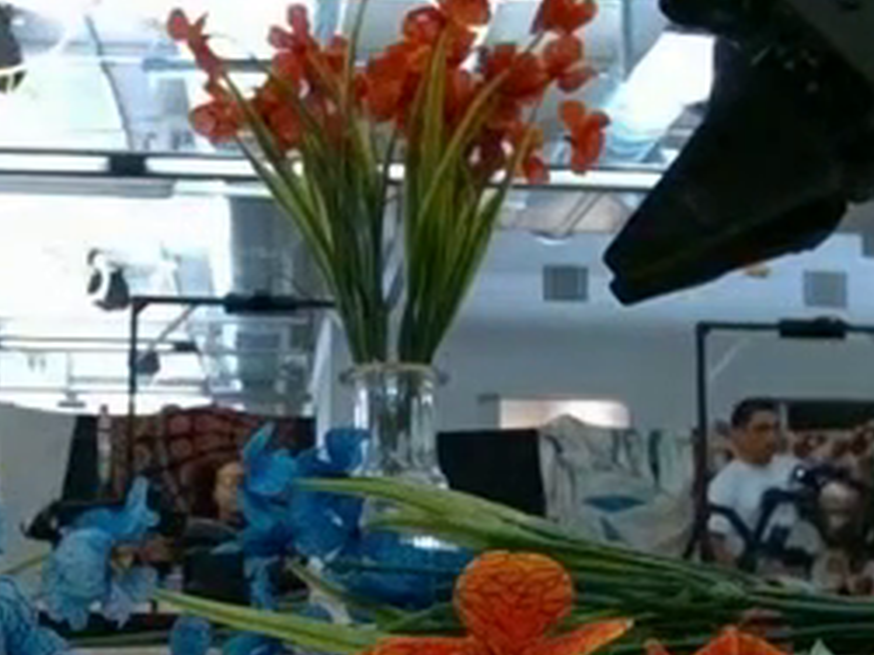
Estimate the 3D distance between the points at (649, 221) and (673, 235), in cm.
1.0
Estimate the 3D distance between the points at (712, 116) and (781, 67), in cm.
2.5
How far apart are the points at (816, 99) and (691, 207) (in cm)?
4.9
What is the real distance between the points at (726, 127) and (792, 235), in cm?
8.0
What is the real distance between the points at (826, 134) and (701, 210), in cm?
4.4
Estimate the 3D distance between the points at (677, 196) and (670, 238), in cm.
1.4
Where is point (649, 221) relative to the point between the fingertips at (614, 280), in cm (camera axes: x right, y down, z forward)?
0.2, -1.4, -3.6
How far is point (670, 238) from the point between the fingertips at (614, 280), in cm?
4.0
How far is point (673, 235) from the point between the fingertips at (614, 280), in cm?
4.1
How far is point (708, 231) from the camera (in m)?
0.380
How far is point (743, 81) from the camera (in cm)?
35.8
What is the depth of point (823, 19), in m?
0.319
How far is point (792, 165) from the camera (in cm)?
36.3
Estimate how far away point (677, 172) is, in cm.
38.2
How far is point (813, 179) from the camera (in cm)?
35.9
